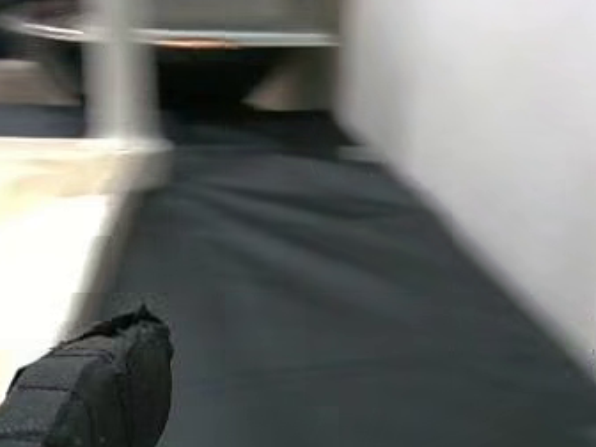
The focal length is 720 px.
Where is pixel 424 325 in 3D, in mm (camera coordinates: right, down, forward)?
(80, 65, 449)

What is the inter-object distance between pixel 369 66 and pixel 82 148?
324 mm

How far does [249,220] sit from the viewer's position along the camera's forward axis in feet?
1.879

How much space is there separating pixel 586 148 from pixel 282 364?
23.4cm

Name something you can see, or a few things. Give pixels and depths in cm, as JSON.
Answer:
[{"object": "cloth", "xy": [357, 426], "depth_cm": 35.4}]

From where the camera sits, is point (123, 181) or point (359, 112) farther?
point (359, 112)

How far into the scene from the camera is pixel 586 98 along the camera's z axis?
0.445 m

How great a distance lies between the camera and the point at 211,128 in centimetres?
81.1

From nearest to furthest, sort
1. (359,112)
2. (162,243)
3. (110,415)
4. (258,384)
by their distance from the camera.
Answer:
(110,415) < (258,384) < (162,243) < (359,112)

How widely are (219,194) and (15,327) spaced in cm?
26.8

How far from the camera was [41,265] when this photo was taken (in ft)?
1.490

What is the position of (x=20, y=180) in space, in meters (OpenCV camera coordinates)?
(-0.215, -0.033, 0.567)

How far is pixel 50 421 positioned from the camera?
0.071 m

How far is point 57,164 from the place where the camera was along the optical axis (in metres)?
0.585

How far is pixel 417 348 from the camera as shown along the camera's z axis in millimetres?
423

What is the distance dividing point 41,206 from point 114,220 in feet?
0.216

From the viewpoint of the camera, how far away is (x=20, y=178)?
0.567 m

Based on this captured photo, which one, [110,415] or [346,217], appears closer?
[110,415]
